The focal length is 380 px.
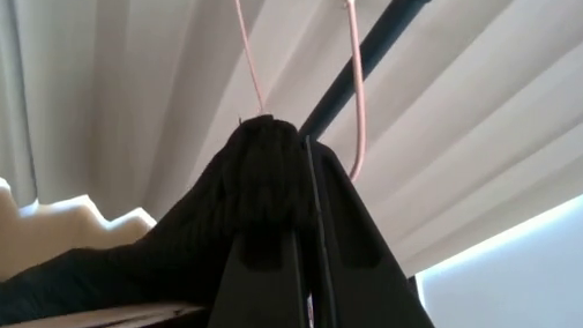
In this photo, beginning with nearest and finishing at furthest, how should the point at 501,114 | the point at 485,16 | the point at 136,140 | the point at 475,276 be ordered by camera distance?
1. the point at 485,16
2. the point at 501,114
3. the point at 136,140
4. the point at 475,276

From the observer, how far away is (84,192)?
113.1 centimetres

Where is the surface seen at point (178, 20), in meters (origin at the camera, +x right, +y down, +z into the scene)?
(-0.206, -0.261, 0.662)

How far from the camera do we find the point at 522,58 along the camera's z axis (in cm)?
63.9

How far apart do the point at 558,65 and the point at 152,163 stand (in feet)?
3.095

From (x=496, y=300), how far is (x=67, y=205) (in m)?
1.394

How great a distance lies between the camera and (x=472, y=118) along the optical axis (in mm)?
751

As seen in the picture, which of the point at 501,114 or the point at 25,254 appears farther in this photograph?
the point at 25,254

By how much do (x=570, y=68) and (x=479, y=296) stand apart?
0.811 m

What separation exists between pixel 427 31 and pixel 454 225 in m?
0.619

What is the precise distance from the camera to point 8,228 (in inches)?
41.66

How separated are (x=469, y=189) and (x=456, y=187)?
30mm

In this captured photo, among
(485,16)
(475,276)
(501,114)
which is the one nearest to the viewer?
(485,16)

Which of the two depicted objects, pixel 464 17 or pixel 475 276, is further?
pixel 475 276

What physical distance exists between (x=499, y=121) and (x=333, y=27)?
1.245 feet

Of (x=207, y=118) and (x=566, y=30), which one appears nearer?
(x=566, y=30)

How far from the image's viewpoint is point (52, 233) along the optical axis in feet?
3.634

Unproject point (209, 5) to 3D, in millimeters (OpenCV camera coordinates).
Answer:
(-142, -274, 633)

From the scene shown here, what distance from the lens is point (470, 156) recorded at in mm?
832

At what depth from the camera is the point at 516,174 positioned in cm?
86.6

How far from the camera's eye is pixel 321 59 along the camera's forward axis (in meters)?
0.725

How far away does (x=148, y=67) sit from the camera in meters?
0.766

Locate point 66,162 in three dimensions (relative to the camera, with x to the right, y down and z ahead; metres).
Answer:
(-0.646, -0.005, 1.017)
